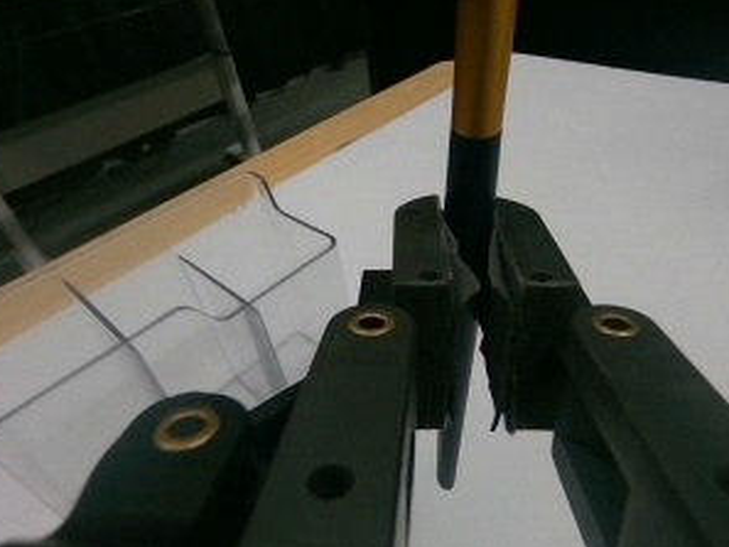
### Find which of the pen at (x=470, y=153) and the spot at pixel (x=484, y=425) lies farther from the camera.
spot at pixel (x=484, y=425)

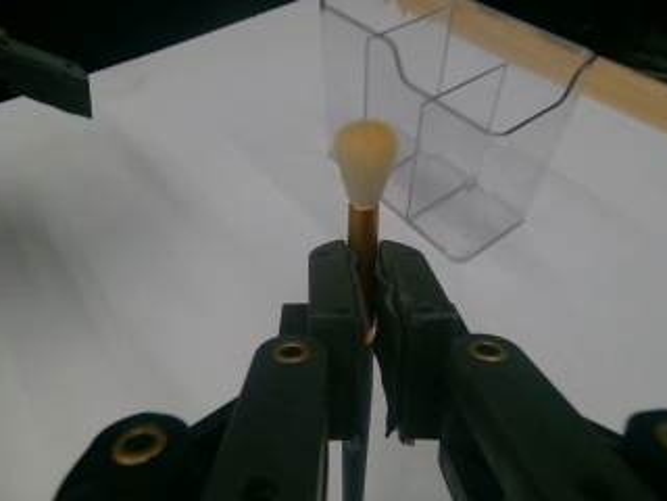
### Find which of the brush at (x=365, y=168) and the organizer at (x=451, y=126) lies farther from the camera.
organizer

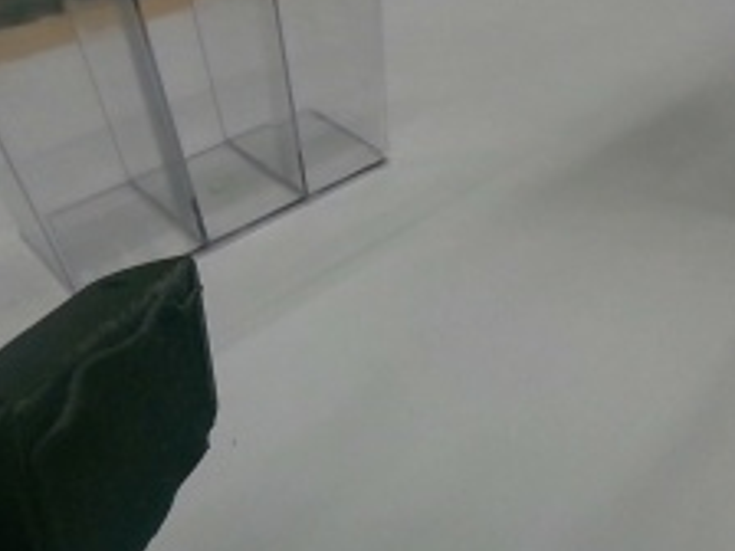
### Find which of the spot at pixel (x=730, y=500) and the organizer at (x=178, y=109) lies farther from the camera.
organizer at (x=178, y=109)

